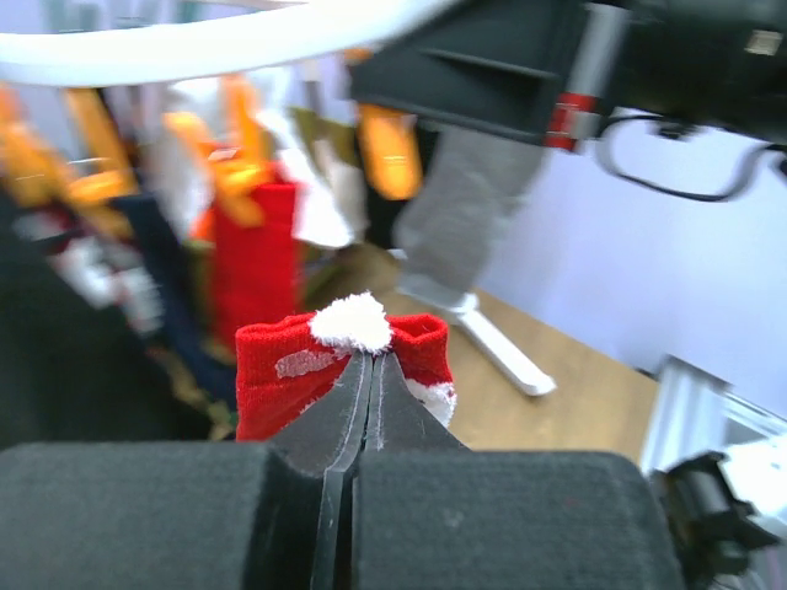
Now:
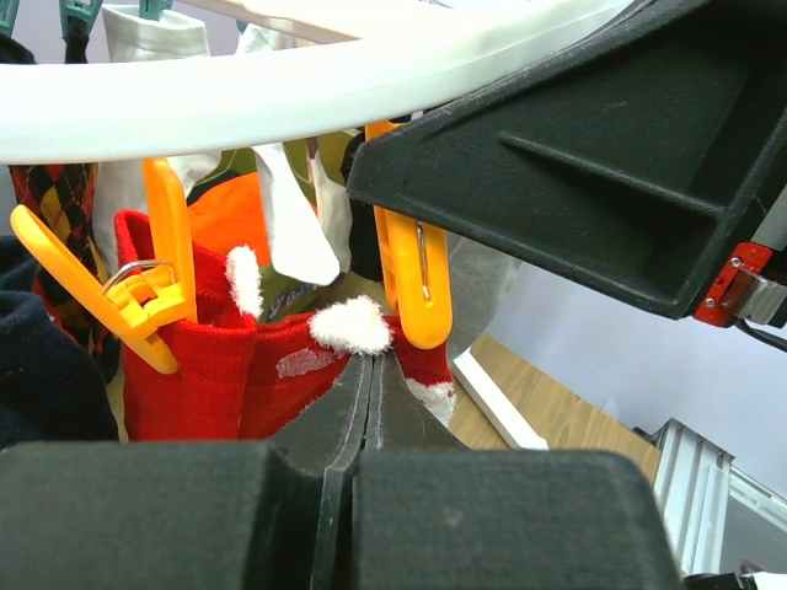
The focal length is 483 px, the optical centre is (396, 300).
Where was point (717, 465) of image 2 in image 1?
[712, 391]
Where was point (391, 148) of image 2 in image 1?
[374, 68]
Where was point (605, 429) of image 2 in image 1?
[606, 368]
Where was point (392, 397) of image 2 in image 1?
on the gripper
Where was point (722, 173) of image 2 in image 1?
[561, 57]
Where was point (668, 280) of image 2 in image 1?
[543, 125]
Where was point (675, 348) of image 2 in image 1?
[662, 287]
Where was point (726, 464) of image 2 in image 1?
[720, 389]
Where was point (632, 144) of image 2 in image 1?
[513, 49]
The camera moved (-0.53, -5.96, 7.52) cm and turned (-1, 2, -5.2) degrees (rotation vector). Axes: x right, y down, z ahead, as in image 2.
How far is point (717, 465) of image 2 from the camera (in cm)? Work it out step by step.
Match in image 1: (712, 391)
Lens distortion: small
With the camera's turn undone = (712, 391) rotated by (1, -2, 5.2) degrees = (679, 407)
Disparity in y = 407 - 465 = -58 px
Pixels from centre = 407 - 300 = 107 px
Depth = (focal length × move down - pixels from centre × move ahead) / disparity = (483 × (-5.96) - 107 × 7.52) / (-58) = (-2878.68 - 804.64) / (-58) = -3683.32 / (-58) = 63.5 cm
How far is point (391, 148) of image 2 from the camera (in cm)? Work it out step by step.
Match in image 1: (374, 68)
Lens distortion: small
With the camera's turn undone = (374, 68) rotated by (1, -2, 5.2) degrees = (379, 55)
Disparity in y = 55 - 148 = -93 px
Pixels from centre = 55 - 300 = -245 px
Depth = (focal length × move down - pixels from centre × move ahead) / disparity = (483 × (-5.96) - (-245) × 7.52) / (-93) = (-2878.68 - (-1842.4)) / (-93) = -1036.28 / (-93) = 11.1 cm
